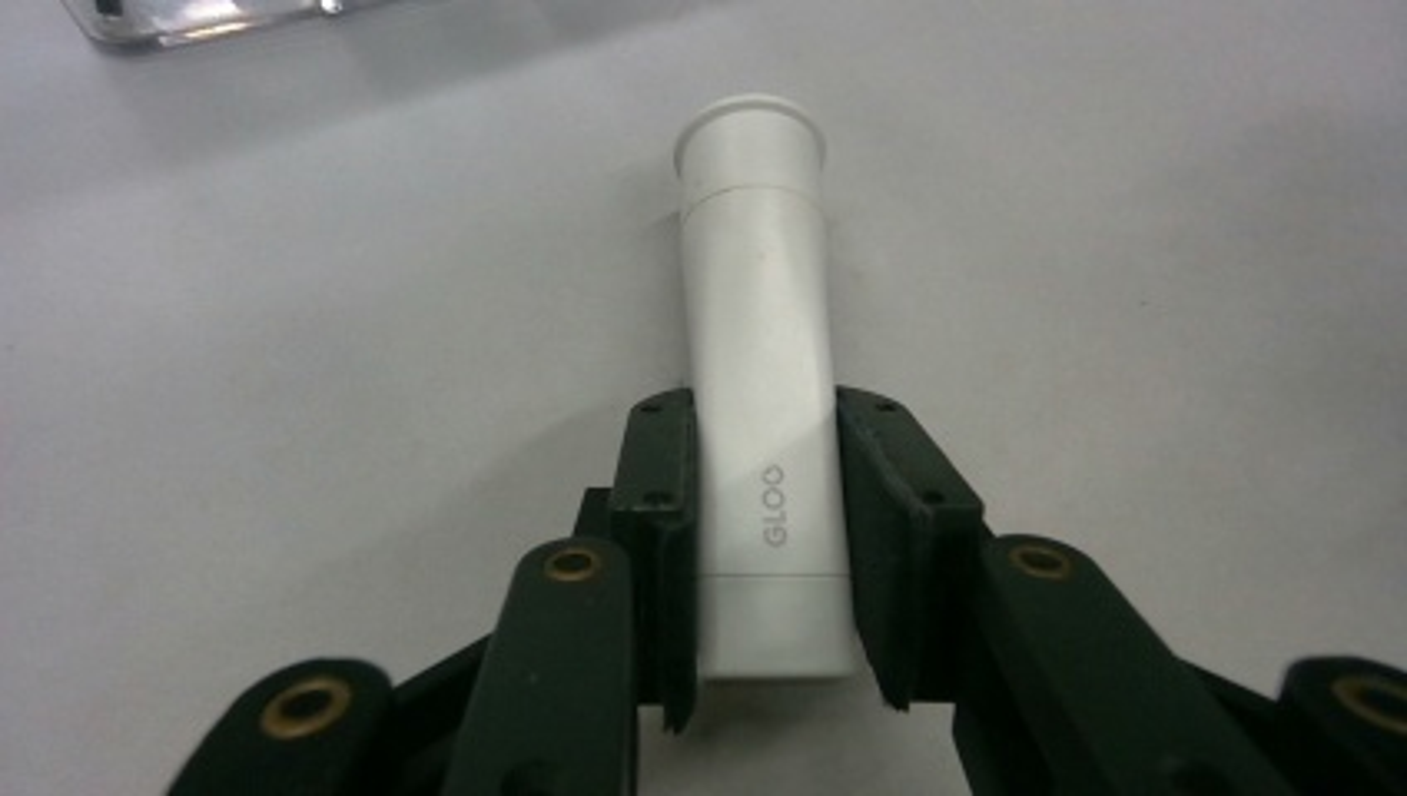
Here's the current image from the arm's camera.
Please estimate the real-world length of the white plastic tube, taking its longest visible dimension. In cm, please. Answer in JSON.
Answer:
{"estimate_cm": 7.5}
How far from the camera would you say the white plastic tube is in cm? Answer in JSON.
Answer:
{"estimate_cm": 9.7}
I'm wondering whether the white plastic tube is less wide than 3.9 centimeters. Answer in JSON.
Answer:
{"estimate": true}
